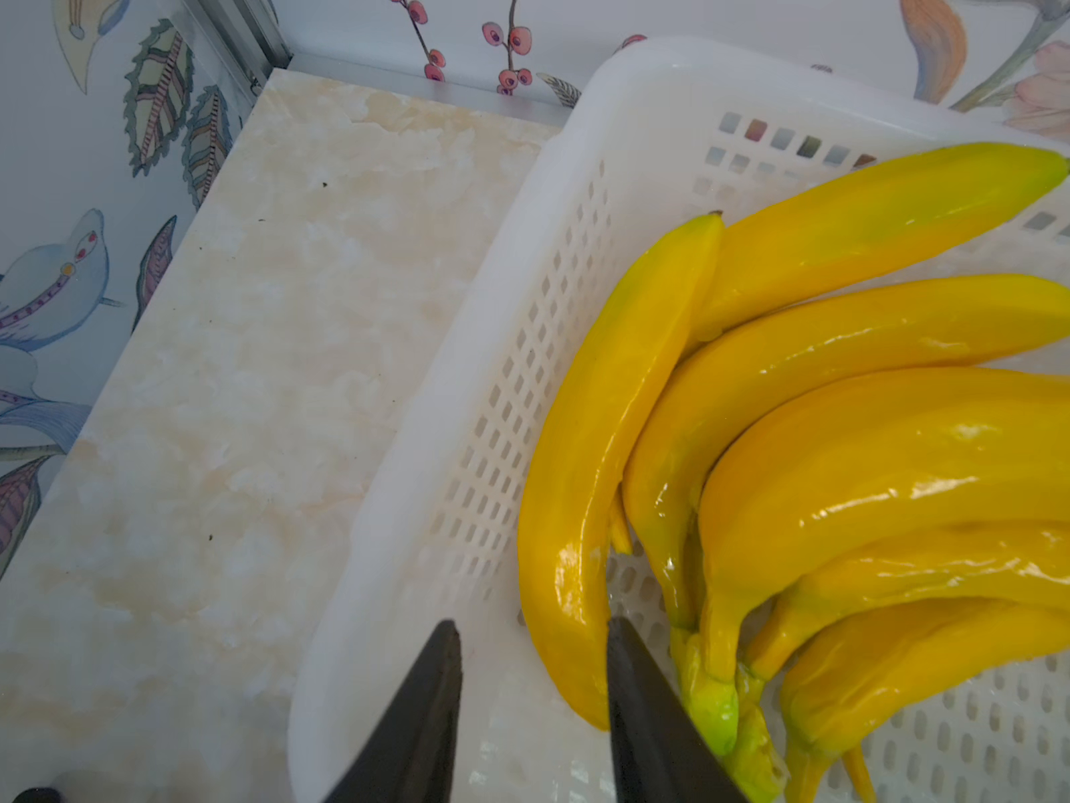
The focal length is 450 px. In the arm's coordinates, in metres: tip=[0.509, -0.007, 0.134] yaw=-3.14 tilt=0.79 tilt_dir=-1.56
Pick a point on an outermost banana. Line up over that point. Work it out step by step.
Outermost banana: pixel (600, 452)
Going straight down, the gripper lands at: (538, 603)
Gap right in the image: about 0.022 m
Gap up in the image: about 0.049 m
Image right, in the arm's axes = (cos(yaw), sin(yaw)) = (cos(-3.14), sin(-3.14)) = (-1.000, -0.002)
Image up, in the arm's axes = (-sin(yaw), cos(yaw)) = (0.002, -1.000)
Move = gap right * image right + gap up * image up = 0.022 * (-1.000, -0.002) + 0.049 * (0.002, -1.000) = (-0.022, -0.049) m
New position = tip + move = (0.509, -0.007) + (-0.022, -0.049) = (0.487, -0.056) m
Distance to move = sqrt((-0.022)^2 + (-0.049)^2) = 0.054 m
Lined up already (within 0.02 m)? 0.054 >= 0.02, so no
